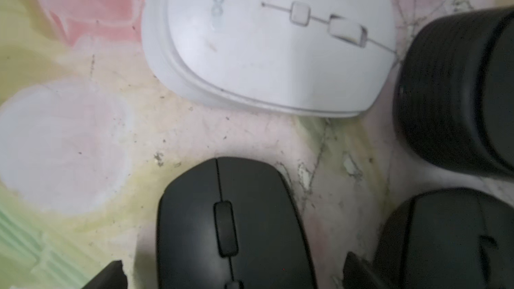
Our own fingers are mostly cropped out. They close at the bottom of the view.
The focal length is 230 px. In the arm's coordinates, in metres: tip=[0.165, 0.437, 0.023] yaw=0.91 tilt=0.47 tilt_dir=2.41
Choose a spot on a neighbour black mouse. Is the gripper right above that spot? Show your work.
Neighbour black mouse: at (459, 260)
Where the gripper would land: (234, 271)
Gap right in the picture ≈ 0.080 m
Gap up in the picture ≈ 0.011 m
Picture right, in the arm's axes = (cos(yaw), sin(yaw)) = (cos(0.91), sin(0.91)) = (0.614, 0.790)
Picture up, in the arm's axes = (-sin(yaw), cos(yaw)) = (-0.790, 0.614)
Move = gap right × picture right + gap up × picture up = 0.080 × (0.614, 0.790) + 0.011 × (-0.790, 0.614) = (0.040, 0.070) m
Goal = tip + move = (0.165, 0.437) + (0.040, 0.070) = (0.205, 0.507) m
Distance to move = √(0.040² + 0.070²) = 0.081 m
Lined up (within 0.02 m)? 0.081 ≥ 0.02, so no
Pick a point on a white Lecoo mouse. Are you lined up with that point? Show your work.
White Lecoo mouse: at (263, 33)
Where the gripper would land: (234, 271)
Gap right in the picture ≈ 0.008 m
Gap up in the picture ≈ 0.083 m
Picture right, in the arm's axes = (cos(yaw), sin(yaw)) = (cos(0.91), sin(0.91)) = (0.614, 0.790)
Picture up, in the arm's axes = (-sin(yaw), cos(yaw)) = (-0.790, 0.614)
Move = gap right × picture right + gap up × picture up = 0.008 × (0.614, 0.790) + 0.083 × (-0.790, 0.614) = (-0.061, 0.057) m
Goal = tip + move = (0.165, 0.437) + (-0.061, 0.057) = (0.104, 0.494) m
Distance to move = √((-0.061)² + 0.057²) = 0.083 m
Lined up (within 0.02 m)? 0.083 ≥ 0.02, so no
